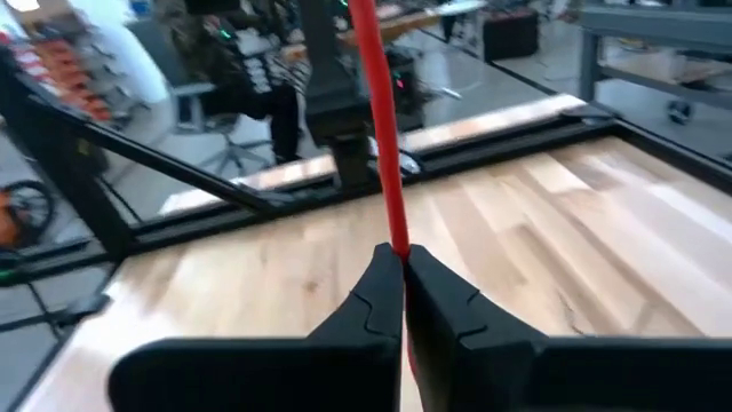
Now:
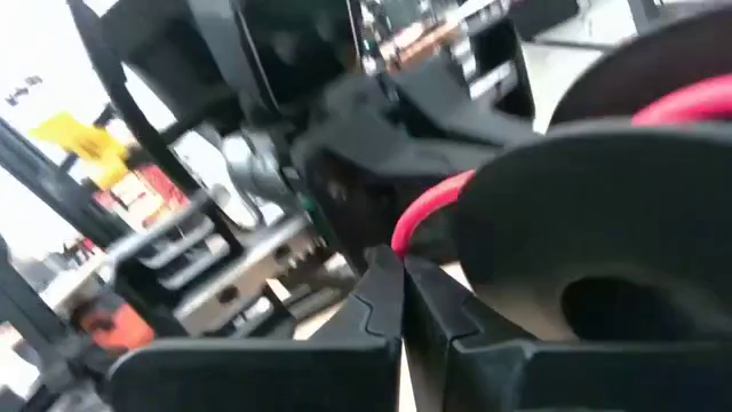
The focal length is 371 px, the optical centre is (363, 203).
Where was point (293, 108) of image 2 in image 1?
out of view
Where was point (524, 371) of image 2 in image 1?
on the gripper
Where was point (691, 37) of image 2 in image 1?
moved
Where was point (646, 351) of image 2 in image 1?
on the gripper
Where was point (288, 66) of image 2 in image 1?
out of view
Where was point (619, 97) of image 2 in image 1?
out of view
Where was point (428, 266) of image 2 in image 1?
on the gripper
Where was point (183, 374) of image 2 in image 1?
on the gripper
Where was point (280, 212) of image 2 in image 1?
out of view
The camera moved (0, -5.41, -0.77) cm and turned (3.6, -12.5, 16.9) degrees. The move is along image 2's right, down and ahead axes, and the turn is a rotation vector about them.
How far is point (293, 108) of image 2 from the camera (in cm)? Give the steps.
In image 1: out of view, so can't triangulate
Estimated depth ≈ 13.5 cm
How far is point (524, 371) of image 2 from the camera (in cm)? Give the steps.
In image 1: it moves with the camera, so can't triangulate
Estimated depth ≈ 4.0 cm
